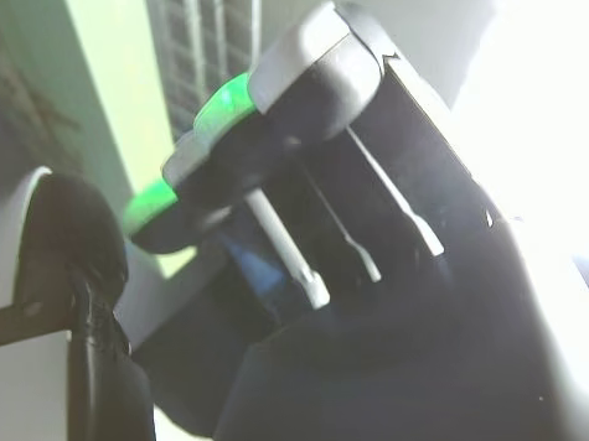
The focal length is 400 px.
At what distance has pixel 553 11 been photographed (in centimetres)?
30.9

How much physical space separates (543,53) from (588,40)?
35mm

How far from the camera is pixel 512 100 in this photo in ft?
1.22

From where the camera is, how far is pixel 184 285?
2.394ft

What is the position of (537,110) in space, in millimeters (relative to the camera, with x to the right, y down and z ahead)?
(239, -109, 370)

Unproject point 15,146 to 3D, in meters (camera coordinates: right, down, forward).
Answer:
(-0.216, -0.058, 0.338)

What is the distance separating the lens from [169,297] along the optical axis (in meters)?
0.71

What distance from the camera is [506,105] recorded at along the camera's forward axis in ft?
1.24

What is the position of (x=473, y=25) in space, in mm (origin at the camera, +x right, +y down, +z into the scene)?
(160, -176, 343)

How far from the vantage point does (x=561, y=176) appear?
41.1 cm

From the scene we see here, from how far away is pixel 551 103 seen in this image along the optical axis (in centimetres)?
36.0

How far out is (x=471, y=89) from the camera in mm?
382

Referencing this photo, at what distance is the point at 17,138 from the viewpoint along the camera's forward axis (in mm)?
328

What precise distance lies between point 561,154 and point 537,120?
50 mm
